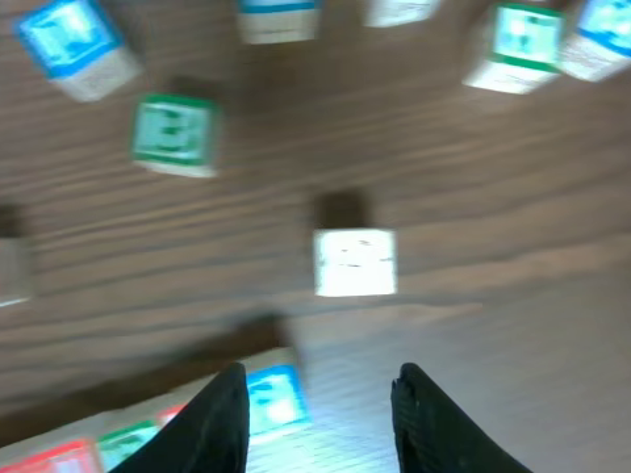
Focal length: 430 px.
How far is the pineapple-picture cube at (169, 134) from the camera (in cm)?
18.2
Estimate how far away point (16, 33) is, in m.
0.209
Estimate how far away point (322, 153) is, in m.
0.222
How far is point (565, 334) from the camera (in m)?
0.233
